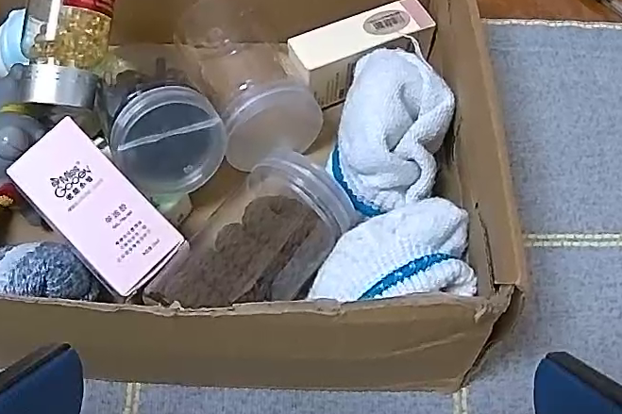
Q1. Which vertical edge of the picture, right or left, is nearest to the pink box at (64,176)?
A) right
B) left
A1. B)

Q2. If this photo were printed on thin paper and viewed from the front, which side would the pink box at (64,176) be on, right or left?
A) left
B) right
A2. A)

